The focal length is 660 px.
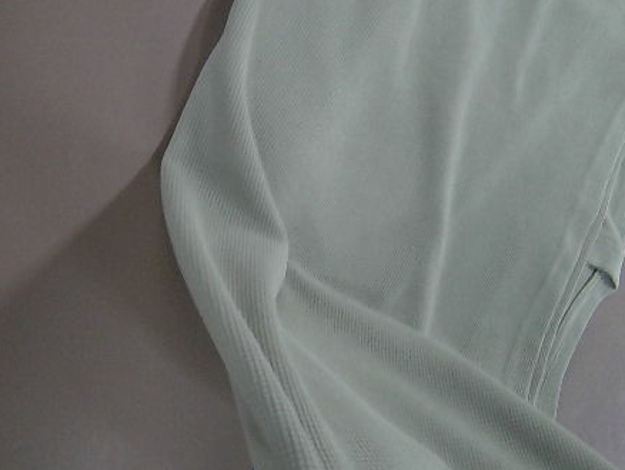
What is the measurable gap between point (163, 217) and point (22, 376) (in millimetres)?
99

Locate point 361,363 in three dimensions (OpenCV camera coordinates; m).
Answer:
(0.028, 0.073, 0.378)

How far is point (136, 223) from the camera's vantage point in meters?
0.322

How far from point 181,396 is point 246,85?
16.6cm

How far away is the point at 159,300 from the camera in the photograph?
33.1 cm

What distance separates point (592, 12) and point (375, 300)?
26.5 centimetres

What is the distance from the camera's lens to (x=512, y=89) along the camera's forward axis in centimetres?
44.5

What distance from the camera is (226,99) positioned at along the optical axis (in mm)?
338

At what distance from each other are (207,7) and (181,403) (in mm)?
202

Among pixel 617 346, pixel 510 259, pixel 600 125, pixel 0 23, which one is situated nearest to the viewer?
pixel 0 23

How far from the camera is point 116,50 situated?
31.2cm

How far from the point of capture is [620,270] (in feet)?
1.714

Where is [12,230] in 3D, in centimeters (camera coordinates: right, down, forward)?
(-13.4, -0.2, 29.2)

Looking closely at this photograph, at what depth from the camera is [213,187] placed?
32.9 cm

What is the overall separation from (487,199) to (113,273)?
25.0 cm

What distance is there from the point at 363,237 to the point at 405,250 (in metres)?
0.034

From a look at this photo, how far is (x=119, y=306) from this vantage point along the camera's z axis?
1.052 ft

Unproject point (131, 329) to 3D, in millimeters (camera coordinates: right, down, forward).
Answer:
(-89, 47, 325)

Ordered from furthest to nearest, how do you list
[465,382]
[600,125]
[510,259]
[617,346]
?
[617,346], [600,125], [510,259], [465,382]

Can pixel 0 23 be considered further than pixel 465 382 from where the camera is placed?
No

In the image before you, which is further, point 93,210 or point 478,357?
point 478,357

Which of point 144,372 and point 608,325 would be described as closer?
point 144,372

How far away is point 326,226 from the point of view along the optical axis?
1.239ft
